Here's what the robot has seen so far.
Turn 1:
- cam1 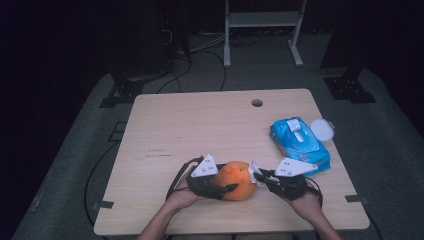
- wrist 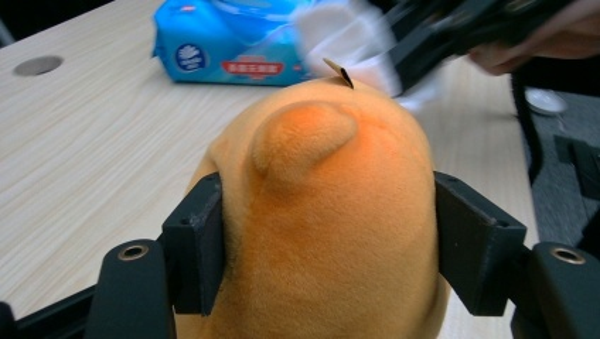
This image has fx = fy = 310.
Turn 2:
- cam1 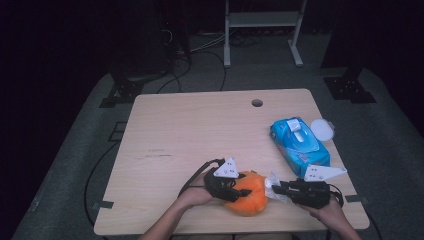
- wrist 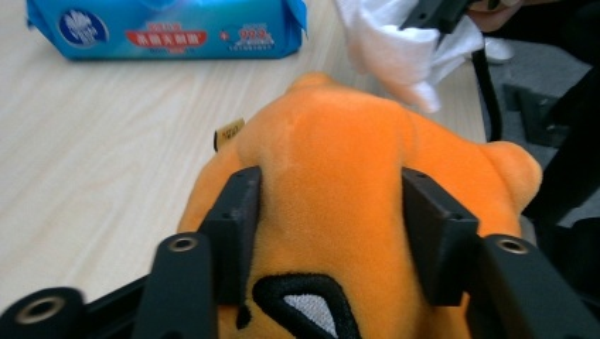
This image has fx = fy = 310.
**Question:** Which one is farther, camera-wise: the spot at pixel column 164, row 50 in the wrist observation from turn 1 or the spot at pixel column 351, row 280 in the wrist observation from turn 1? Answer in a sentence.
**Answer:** The spot at pixel column 164, row 50 in the wrist observation from turn 1, it's more distant.

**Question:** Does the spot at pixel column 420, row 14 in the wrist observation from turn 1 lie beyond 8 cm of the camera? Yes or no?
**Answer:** yes

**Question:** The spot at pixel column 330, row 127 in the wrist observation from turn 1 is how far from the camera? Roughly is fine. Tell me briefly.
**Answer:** Somewhere near 7 cm.

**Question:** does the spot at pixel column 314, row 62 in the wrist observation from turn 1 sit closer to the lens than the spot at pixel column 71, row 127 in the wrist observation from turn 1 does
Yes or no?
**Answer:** yes

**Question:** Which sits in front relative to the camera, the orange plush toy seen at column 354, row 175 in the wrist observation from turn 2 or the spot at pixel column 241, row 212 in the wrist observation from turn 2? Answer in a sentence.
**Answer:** That's the spot at pixel column 241, row 212 in the wrist observation from turn 2.

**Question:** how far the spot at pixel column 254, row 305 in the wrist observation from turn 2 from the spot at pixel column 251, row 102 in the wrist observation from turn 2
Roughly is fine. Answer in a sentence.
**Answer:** That's roughly 18 cm.

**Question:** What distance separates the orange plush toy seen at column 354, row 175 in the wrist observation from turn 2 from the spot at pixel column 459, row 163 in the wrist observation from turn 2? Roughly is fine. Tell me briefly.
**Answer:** About 5 cm apart.

